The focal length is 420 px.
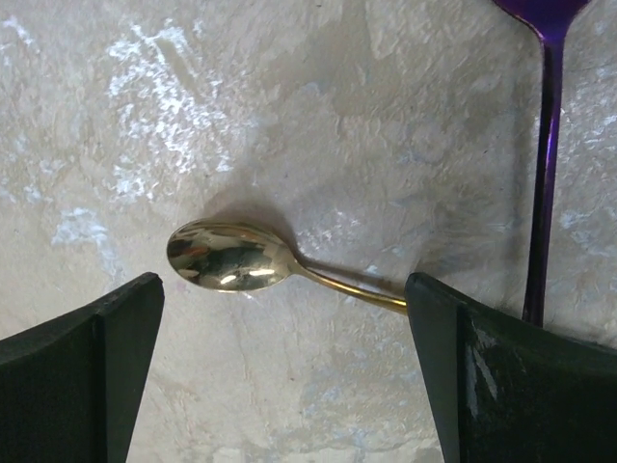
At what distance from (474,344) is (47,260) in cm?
18.5

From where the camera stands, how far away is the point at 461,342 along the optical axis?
0.10 meters

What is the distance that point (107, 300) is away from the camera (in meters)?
0.11

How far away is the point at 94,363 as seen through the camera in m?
0.09

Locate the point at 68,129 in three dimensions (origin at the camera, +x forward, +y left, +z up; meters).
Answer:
(0.151, 0.089, 0.038)

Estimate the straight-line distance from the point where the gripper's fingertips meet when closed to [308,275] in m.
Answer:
0.01

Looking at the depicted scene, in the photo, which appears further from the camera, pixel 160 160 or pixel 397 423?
pixel 397 423

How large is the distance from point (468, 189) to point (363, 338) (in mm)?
77

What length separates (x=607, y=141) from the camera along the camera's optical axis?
12.0cm

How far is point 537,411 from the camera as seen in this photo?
74 mm

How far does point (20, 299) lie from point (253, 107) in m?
0.17

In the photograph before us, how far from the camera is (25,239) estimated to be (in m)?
0.18

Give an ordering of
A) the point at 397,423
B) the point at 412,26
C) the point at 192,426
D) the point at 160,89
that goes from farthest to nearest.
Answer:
the point at 192,426 > the point at 397,423 > the point at 160,89 > the point at 412,26

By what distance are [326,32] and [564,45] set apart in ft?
0.20

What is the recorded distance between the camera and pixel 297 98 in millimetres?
130

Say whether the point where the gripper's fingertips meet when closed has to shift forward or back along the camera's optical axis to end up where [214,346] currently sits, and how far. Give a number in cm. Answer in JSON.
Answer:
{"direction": "forward", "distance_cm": 4.9}

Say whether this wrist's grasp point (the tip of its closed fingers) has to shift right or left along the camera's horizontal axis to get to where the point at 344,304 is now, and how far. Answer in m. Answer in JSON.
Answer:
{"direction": "right", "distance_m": 0.023}

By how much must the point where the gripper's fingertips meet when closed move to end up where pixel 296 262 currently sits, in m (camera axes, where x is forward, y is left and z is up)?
(0.009, -0.004, 0.006)

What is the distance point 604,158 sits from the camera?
4.83 inches

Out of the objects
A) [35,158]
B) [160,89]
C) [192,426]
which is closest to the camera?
[160,89]

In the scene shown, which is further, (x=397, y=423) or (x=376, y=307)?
(x=397, y=423)

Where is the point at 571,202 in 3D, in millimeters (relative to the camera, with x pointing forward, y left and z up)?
(131, -80, 9)

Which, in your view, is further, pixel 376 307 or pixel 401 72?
pixel 376 307

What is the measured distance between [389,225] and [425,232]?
12 millimetres

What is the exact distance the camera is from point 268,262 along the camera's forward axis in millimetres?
148

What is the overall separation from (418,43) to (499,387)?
89mm

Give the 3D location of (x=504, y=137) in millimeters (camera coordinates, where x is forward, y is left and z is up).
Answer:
(125, -57, 27)
